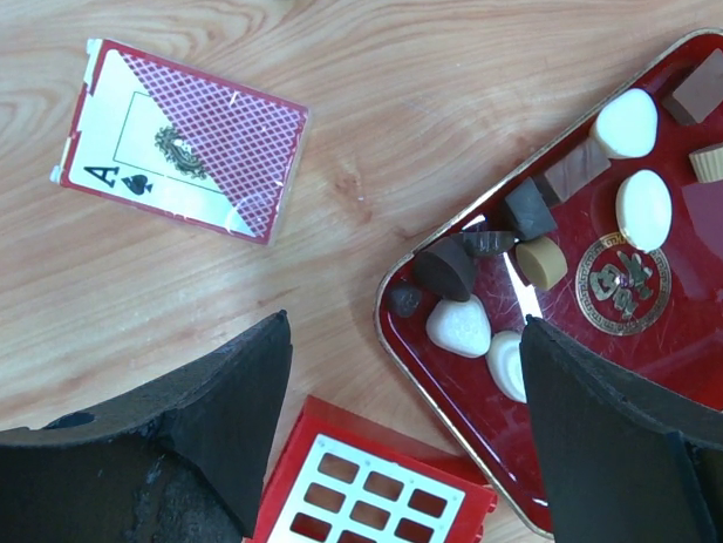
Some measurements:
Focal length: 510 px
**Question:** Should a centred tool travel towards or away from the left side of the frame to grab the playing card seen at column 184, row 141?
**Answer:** Towards

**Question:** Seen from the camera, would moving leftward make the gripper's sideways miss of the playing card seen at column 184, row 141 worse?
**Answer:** No

